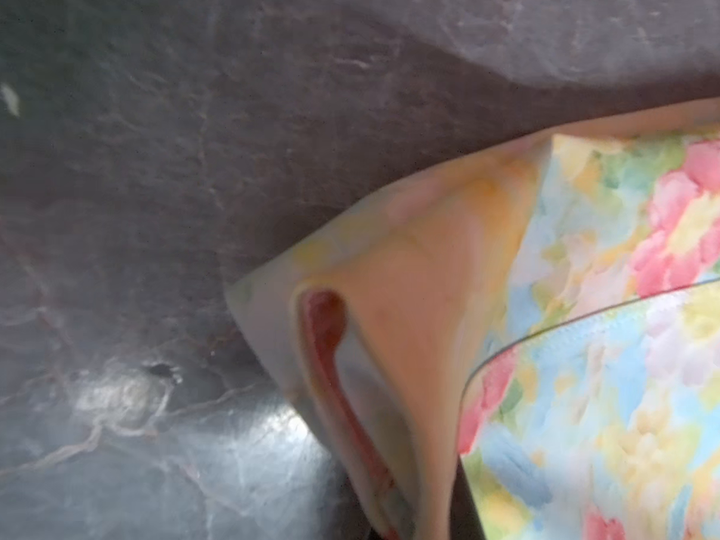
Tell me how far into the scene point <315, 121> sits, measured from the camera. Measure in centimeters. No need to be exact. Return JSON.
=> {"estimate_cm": 10}
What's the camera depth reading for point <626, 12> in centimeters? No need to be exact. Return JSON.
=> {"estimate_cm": 11}
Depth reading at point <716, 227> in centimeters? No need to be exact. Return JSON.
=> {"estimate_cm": 11}
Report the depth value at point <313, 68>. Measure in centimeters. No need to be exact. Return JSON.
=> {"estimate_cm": 10}
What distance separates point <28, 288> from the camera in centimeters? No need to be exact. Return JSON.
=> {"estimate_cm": 10}
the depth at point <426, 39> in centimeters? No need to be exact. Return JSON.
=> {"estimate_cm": 10}
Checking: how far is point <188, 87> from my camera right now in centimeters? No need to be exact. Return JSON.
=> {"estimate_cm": 10}
